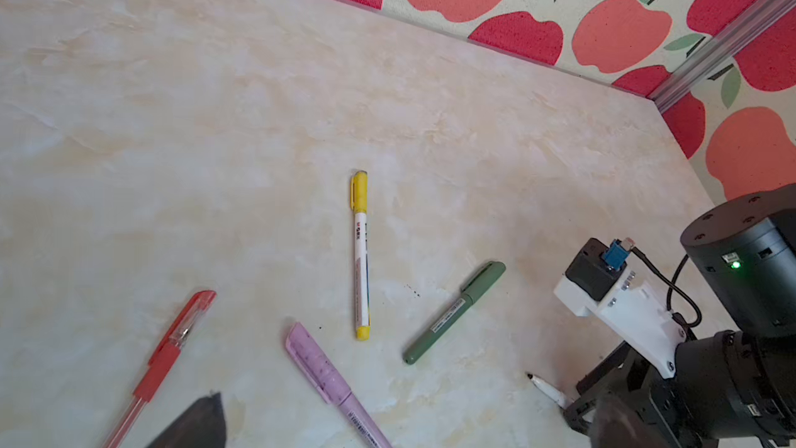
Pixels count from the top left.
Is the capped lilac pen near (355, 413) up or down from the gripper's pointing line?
down
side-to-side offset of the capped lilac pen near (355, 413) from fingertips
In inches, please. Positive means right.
-1.3
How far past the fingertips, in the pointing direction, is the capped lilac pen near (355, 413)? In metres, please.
0.125
